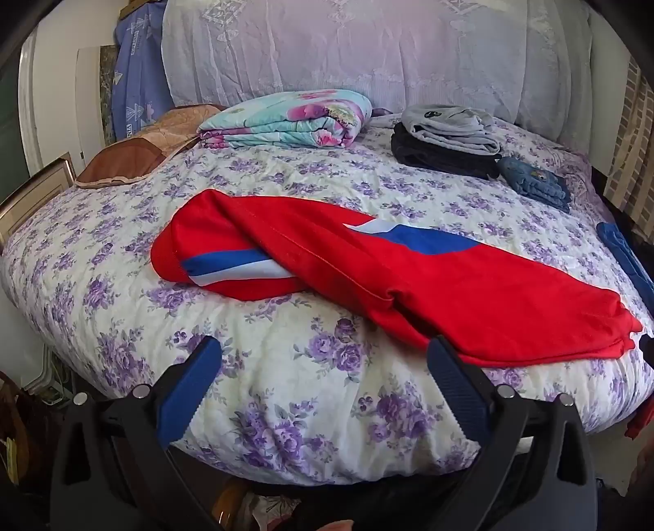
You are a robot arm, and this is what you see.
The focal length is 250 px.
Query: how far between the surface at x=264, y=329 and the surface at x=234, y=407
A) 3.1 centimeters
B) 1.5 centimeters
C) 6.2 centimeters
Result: C) 6.2 centimeters
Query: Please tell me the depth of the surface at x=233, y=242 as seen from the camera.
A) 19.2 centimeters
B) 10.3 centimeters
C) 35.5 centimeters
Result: A) 19.2 centimeters
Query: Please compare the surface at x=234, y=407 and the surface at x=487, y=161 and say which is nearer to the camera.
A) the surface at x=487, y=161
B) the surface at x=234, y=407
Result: B) the surface at x=234, y=407
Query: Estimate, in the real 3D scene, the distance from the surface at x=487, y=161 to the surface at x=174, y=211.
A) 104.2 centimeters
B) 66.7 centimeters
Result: B) 66.7 centimeters
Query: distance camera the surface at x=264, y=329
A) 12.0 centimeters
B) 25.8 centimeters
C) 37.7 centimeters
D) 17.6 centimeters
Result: D) 17.6 centimeters
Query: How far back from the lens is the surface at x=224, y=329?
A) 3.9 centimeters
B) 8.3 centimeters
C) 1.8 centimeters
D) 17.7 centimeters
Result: D) 17.7 centimeters
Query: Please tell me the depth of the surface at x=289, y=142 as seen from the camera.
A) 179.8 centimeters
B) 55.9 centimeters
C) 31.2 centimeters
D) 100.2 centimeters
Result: B) 55.9 centimeters
